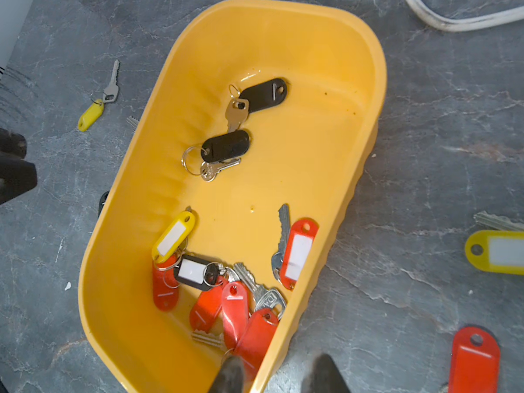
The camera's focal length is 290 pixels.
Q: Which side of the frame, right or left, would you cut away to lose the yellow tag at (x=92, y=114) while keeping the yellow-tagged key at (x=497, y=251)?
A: left
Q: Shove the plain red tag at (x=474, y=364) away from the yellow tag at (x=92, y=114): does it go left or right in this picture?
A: right
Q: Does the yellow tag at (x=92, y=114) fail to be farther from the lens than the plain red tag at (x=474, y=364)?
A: no
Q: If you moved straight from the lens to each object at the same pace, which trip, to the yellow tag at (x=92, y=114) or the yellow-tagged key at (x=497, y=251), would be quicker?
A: the yellow-tagged key
